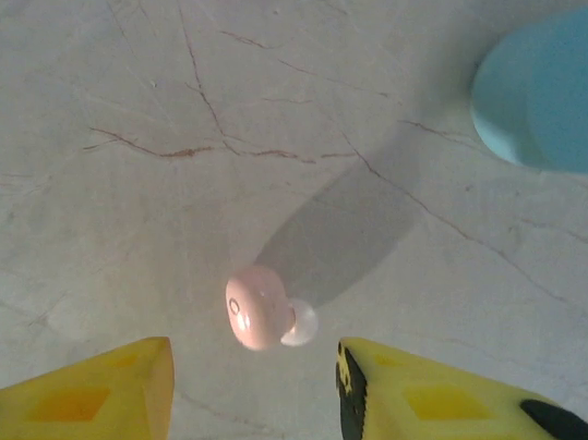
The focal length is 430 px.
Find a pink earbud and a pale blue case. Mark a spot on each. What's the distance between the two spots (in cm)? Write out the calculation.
Pink earbud: at (259, 309), depth: about 11.0 cm
Pale blue case: at (548, 88), depth: about 9.6 cm
Difference across the image: about 8.4 cm
Depth difference = 11.0 - 9.6 = 1.4 cm
Total distance = sqrt(difference across the image^2 + depth difference^2) = sqrt(8.4^2 + 1.4^2) = 8.5 cm
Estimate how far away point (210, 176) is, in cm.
11.0
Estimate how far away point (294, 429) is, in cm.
12.9
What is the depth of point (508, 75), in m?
0.103
